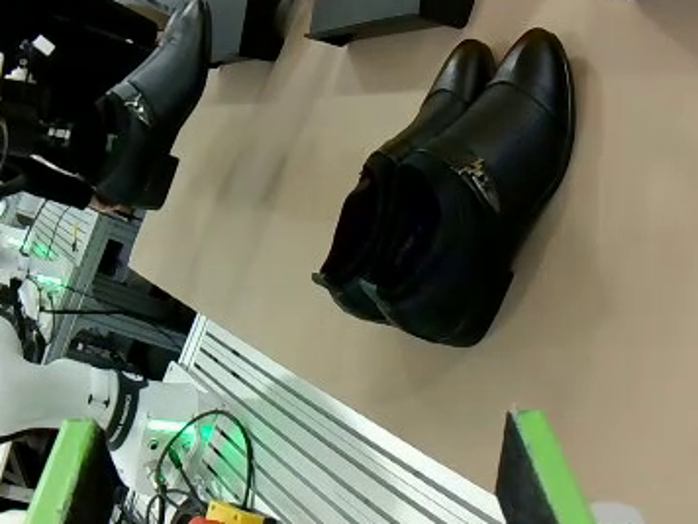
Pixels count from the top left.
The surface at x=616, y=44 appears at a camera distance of 53.2 centimeters.
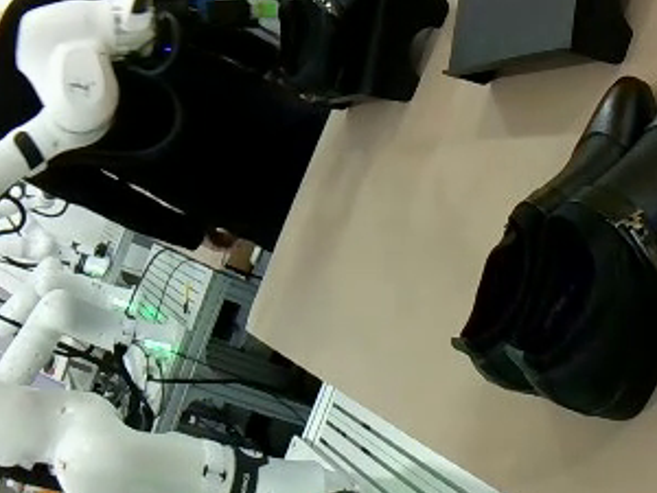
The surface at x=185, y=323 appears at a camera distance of 221.4 centimeters.
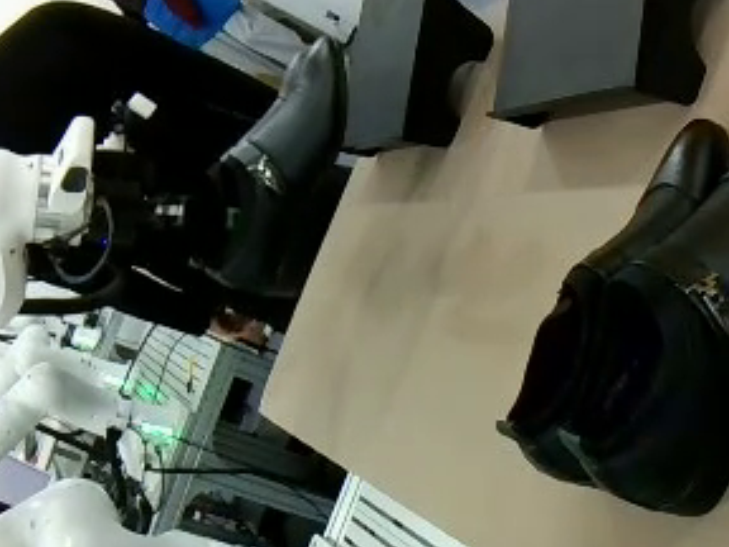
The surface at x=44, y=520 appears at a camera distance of 99.2 centimeters.
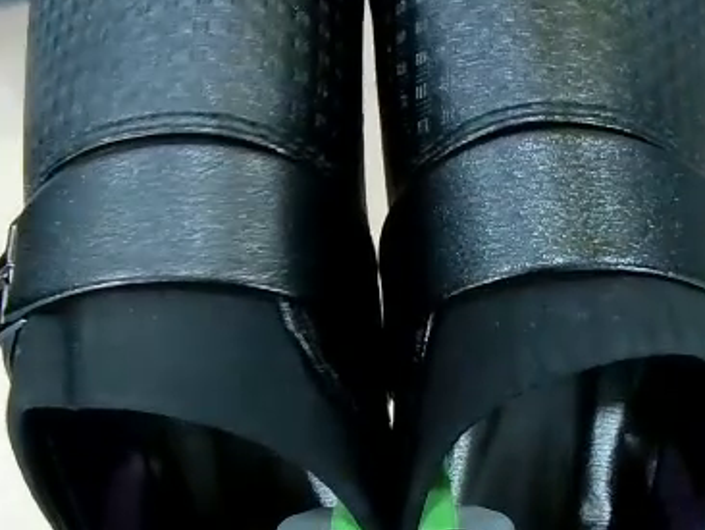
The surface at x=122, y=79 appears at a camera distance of 11.2 centimeters.
